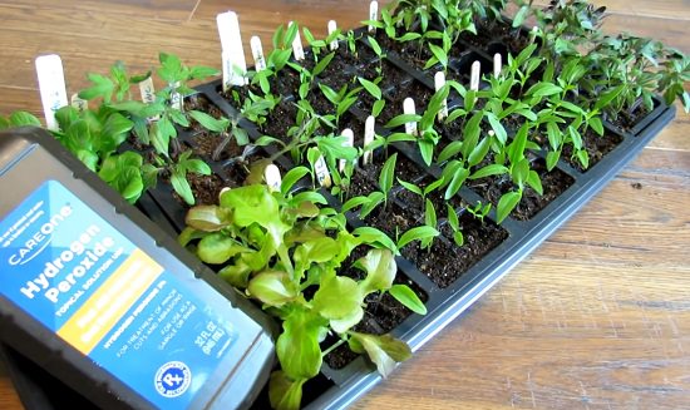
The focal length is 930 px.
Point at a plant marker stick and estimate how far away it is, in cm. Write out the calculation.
Location: (231, 50)
Edge pixels: (227, 11), (236, 84)
Apparent size = √((236 - 227)² + (84 - 11)²) = 74 px
Actual size ≈ 6.9 cm
Depth = focal length · actual size / apparent size = 930 · 6.9 / 74 = 86.7 cm
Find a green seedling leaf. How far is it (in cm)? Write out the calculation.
Location: (300, 345)
Edge pixels: (299, 379), (301, 310)
Apparent size = √((301 - 299)² + (379 - 310)²) = 69 px
Actual size ≈ 4.8 cm
Depth = focal length · actual size / apparent size = 930 · 4.8 / 69 = 64.7 cm
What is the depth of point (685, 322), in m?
0.77
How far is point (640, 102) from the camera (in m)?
0.93
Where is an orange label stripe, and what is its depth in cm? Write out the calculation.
Location: (111, 302)
Edge pixels: (70, 344), (151, 258)
Apparent size = √((151 - 70)² + (344 - 258)²) = 118 px
Actual size ≈ 7.5 cm
Depth = focal length · actual size / apparent size = 930 · 7.5 / 118 = 59.1 cm
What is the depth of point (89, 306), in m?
0.58
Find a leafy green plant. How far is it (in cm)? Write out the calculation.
Location: (103, 148)
Edge pixels: (63, 107), (146, 188)
Apparent size = √((146 - 63)² + (188 - 107)²) = 116 px
Actual size ≈ 9.0 cm
Depth = focal length · actual size / apparent size = 930 · 9.0 / 116 = 72.2 cm
